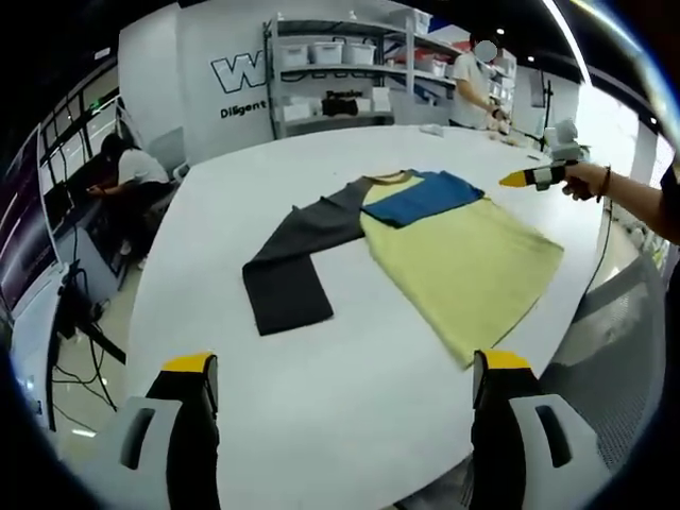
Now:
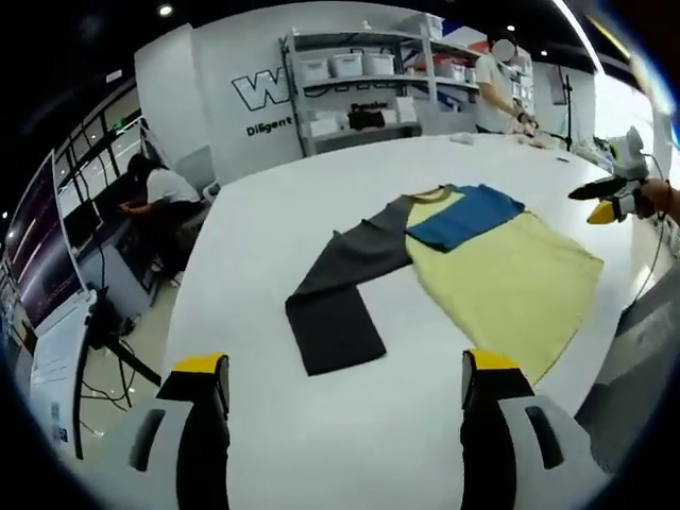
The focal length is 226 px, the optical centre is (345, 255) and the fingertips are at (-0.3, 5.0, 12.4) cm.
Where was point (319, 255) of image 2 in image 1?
[277, 227]
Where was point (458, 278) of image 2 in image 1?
[409, 253]
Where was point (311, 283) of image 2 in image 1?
[268, 252]
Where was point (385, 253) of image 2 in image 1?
[339, 227]
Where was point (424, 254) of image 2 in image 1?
[377, 229]
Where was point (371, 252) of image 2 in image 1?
[326, 226]
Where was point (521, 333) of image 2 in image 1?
[471, 307]
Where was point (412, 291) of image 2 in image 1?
[364, 262]
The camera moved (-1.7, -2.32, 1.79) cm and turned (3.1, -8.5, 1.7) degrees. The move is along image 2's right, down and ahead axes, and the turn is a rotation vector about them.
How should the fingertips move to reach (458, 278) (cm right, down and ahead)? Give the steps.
Same point in image 1: (409, 253)
Lens distortion: too large to triangulate
Depth by eye ≈ 28.1 cm
Right of the camera ≈ 15.6 cm
Down from the camera ≈ 3.2 cm
Offset = (right, down, depth) − fingertips = (15.6, 3.2, 28.1) − (-0.3, 5.0, 12.4) = (15.9, -1.8, 15.7) cm
If I closed now, would that point be between the fingertips? no
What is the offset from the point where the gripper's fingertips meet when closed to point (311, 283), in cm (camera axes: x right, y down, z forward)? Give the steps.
Same point in image 1: (268, 252)
Lens distortion: small
With the camera's turn undone = (268, 252) rotated by (-3.1, 8.5, -1.7) degrees = (304, 266)
Shift in y = 266 − 283 = -17 px
Pixels from centre = 266 − 255 = 11 px
Depth = (focal length × move down − pixels from centre × move ahead) / shift = (226 × (-2.32) − 11 × 1.79) / (-17) = (-524.32 − 19.69) / (-17) = -544.01 / (-17) = 32.0 cm
Right of the camera = (x − centre x) × depth / focal length = (311 − 345) × 32.0 / 226 = -4.8 cm
Down from the camera = (y − centre y) × depth / focal length = (283 − 255) × 32.0 / 226 = 4.0 cm
Offset = (right, down, depth) − fingertips = (-4.8, 4.0, 32.0) − (-0.3, 5.0, 12.4) = (-4.5, -1.0, 19.6) cm
If I closed now, would that point be between the fingertips? no
